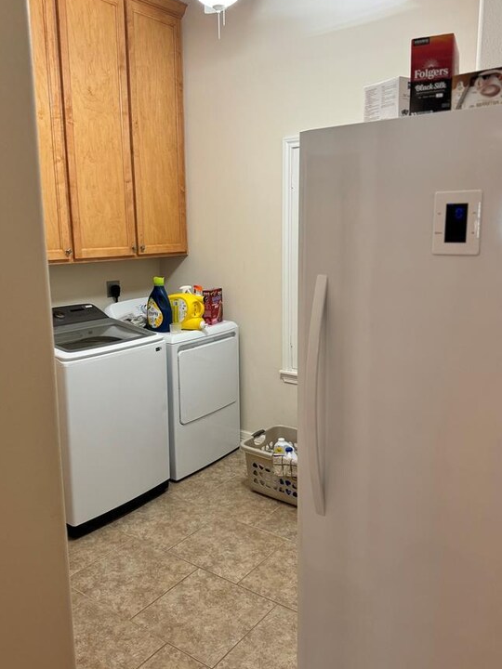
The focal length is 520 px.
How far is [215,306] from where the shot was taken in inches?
131

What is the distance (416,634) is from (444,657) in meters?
0.08

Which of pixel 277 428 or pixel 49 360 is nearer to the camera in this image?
pixel 49 360

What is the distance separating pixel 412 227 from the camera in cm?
120

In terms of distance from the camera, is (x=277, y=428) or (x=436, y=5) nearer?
(x=436, y=5)

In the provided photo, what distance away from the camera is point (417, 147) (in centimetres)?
118

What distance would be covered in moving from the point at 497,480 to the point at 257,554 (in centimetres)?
149

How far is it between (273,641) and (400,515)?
0.92 metres

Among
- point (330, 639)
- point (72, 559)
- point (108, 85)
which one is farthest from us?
point (108, 85)

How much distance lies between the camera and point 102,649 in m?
1.87

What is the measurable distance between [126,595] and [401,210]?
72.7 inches

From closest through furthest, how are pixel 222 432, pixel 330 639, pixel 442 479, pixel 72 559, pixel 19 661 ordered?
pixel 19 661 → pixel 442 479 → pixel 330 639 → pixel 72 559 → pixel 222 432

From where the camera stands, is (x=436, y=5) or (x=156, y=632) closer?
(x=156, y=632)

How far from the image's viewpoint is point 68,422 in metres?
2.37

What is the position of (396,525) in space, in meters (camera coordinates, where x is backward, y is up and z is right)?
(-1.33, -0.48, 0.36)

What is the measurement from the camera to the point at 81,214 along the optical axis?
276cm

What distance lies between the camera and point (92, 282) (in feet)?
10.5

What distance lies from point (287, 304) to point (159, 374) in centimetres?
89

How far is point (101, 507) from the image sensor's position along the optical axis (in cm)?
257

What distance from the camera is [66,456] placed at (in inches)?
94.4

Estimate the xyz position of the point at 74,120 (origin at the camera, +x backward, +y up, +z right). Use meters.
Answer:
(-2.67, 1.12, -0.92)

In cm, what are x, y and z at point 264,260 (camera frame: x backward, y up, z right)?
(-323, 46, 8)

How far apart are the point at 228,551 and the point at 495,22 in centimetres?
230
